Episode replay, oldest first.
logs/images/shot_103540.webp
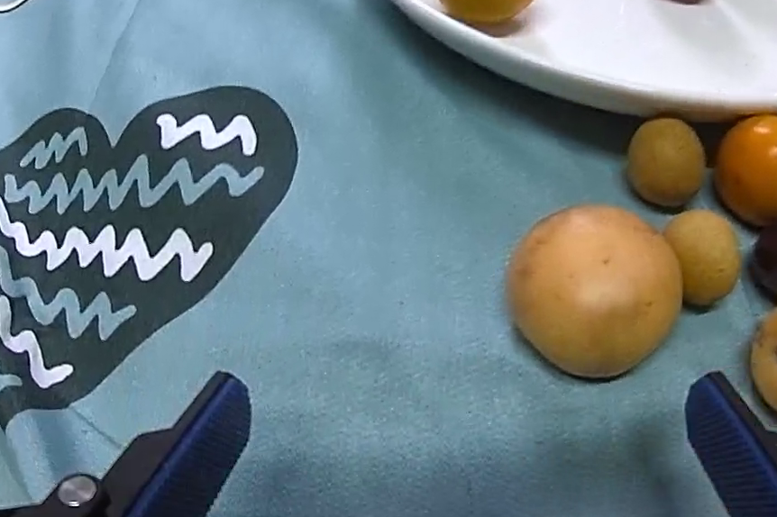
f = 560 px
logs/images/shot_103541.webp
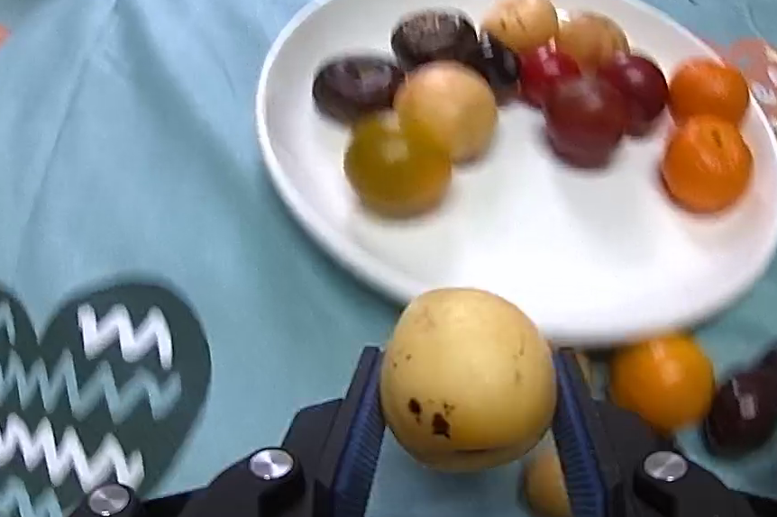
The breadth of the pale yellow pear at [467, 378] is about 34 mm.
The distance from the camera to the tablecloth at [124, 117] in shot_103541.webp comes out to 248 mm.
